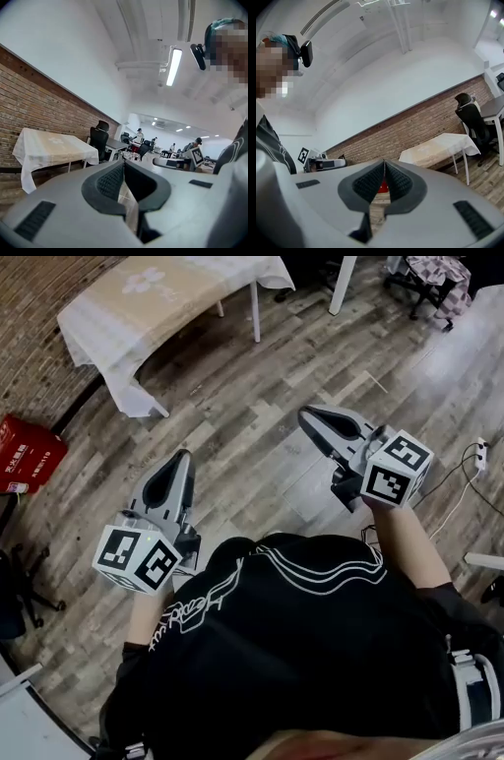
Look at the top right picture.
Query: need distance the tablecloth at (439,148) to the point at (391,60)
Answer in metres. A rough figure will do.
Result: 2.10 metres.
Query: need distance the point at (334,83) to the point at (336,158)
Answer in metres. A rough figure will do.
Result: 2.40 metres.
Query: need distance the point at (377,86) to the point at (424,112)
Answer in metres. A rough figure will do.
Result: 1.16 metres.
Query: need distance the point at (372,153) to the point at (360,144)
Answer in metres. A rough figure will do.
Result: 0.37 metres.
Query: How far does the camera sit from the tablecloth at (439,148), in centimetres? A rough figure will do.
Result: 60 centimetres.
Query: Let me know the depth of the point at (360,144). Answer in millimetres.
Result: 1763 millimetres.
